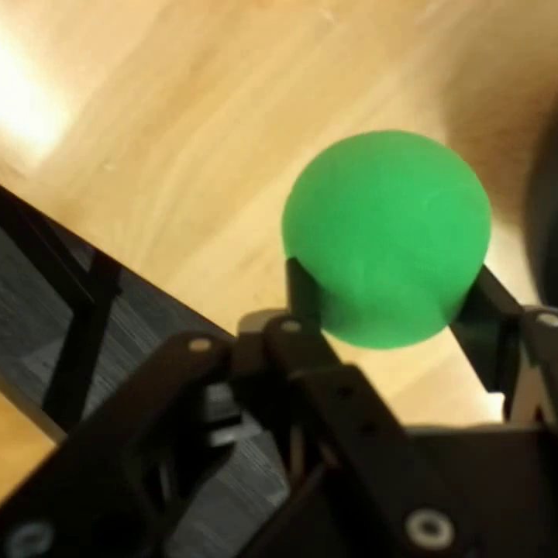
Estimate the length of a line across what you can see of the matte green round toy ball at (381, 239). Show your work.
Actual span ≈ 5.0 cm
Endpoints: (312, 275), (482, 189)
Span in pixels = √((482 − 312)² + (275 − 189)²) = 191 px
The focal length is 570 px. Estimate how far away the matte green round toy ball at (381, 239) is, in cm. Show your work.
Depth = focal length × actual span ÷ span in pixels = 570 × 5.0 ÷ 191 = 14.9 cm
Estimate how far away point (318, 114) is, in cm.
26.5
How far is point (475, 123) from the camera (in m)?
0.272
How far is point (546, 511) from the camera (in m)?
0.078
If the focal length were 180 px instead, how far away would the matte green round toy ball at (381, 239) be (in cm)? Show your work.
Depth = focal length × actual span ÷ span in pixels = 180 × 5.0 ÷ 191 = 4.7 cm
